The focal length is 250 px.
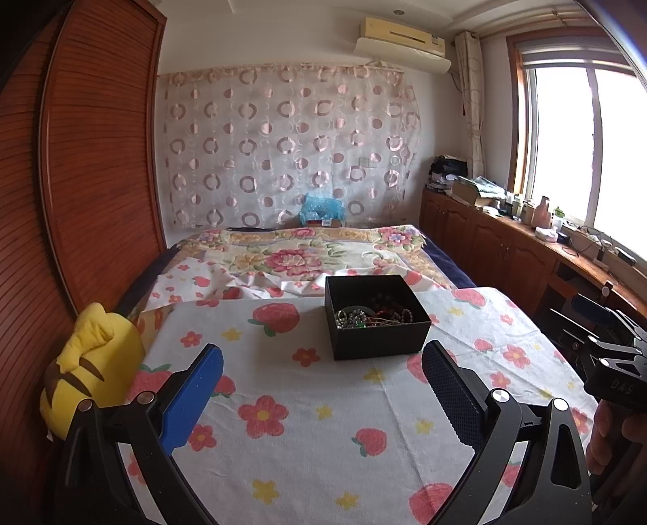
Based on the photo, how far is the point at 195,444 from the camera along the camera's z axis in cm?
18.9

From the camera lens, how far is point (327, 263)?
1.174m

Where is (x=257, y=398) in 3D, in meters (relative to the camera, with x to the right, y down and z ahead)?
(-0.076, 0.143, 0.255)

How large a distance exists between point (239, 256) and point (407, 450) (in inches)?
45.75

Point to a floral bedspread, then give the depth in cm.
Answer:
(299, 250), 129.3 cm

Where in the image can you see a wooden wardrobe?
(81,181)

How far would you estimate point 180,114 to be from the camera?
1526mm

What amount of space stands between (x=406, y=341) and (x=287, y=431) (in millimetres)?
187

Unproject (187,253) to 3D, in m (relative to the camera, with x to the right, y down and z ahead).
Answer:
(-0.672, -0.105, 1.103)

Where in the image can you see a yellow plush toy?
(87, 367)

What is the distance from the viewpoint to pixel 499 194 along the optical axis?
1450 mm

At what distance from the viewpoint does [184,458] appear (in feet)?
0.560

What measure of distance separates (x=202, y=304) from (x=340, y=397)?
28.8 centimetres

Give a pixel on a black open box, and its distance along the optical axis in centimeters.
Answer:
(376, 317), 35.9 centimeters

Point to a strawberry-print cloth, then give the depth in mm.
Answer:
(316, 424), 229 mm

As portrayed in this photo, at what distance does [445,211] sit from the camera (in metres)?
1.879

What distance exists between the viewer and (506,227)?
1229mm

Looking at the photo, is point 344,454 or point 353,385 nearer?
point 344,454

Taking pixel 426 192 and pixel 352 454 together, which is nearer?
pixel 352 454

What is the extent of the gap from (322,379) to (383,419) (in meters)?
0.090

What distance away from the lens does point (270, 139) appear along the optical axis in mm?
1797

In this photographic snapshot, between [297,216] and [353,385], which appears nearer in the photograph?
[353,385]
